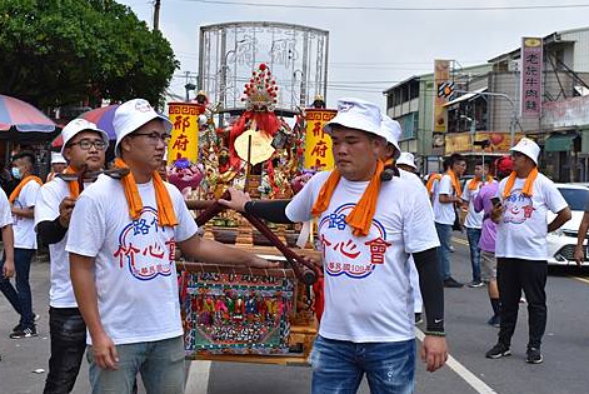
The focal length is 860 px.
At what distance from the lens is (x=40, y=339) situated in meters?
8.74

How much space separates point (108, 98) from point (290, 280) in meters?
22.9

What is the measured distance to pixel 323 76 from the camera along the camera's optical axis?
33.0 feet

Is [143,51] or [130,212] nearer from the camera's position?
[130,212]

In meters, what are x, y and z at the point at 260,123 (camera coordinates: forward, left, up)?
(7.72, 0.30, 0.66)

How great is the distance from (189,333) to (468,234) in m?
8.75

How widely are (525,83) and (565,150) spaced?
3663 millimetres

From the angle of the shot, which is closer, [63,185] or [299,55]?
[63,185]

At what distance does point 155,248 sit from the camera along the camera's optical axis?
148 inches

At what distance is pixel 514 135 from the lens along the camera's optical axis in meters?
44.0

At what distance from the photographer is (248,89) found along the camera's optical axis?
25.8 feet

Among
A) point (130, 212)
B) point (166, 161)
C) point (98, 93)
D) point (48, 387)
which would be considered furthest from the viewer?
point (98, 93)

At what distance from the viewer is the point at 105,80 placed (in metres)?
24.3

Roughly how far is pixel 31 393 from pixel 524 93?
36.6 m

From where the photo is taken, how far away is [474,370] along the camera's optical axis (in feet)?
25.1

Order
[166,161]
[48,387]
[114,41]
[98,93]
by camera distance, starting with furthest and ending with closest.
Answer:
1. [98,93]
2. [114,41]
3. [166,161]
4. [48,387]

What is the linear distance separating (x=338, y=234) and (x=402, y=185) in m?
0.36

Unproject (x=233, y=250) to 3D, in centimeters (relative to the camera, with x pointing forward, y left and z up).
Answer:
(436, 31, -27)

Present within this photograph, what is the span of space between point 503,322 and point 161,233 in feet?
17.0

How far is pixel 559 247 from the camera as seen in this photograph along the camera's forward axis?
14.8 meters

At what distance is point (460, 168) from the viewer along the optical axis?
532 inches

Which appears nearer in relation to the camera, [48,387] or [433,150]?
[48,387]

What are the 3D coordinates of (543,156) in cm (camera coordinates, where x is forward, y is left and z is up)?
(4436, -1279, 206)
